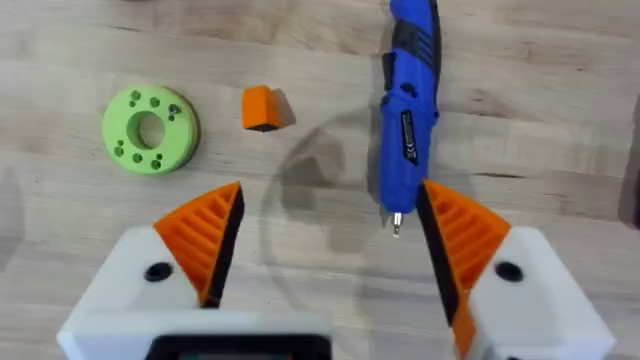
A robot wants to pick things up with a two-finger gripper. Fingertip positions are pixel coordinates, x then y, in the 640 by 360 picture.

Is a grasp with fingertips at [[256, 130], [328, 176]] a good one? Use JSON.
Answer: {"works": false, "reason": "finger_hits_object"}

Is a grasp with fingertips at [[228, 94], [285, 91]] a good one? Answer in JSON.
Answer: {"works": true}

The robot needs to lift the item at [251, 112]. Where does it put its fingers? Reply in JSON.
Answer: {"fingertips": [[234, 111], [283, 102]]}

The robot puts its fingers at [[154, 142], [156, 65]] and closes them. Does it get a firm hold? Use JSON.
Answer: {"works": true}

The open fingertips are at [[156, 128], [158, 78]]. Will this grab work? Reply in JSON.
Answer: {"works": true}

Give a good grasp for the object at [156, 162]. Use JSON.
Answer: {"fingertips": [[154, 128], [156, 78]]}

